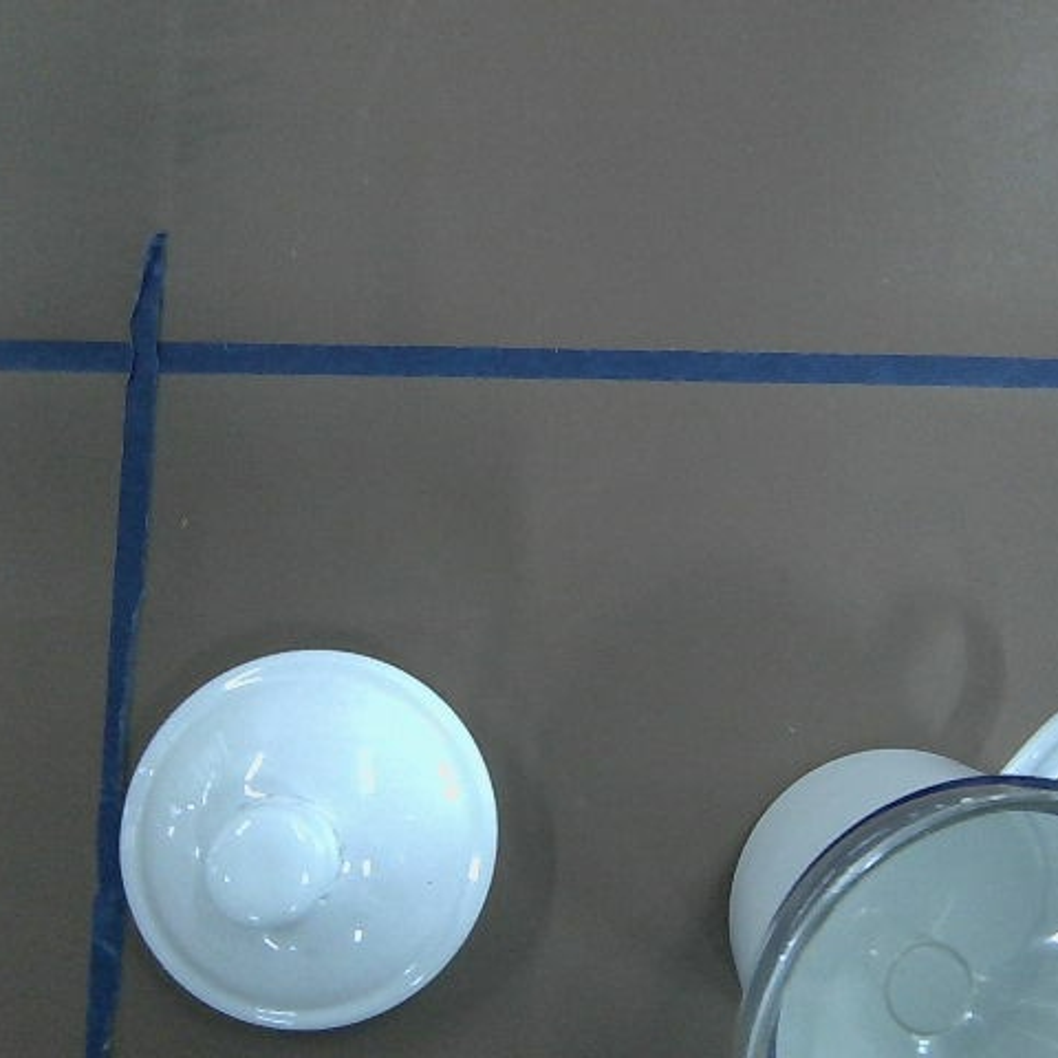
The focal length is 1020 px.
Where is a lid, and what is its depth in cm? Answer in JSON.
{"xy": [309, 825], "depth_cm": 27.4}
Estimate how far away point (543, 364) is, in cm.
31.9
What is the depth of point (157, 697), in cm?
31.2
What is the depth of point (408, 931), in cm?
29.1
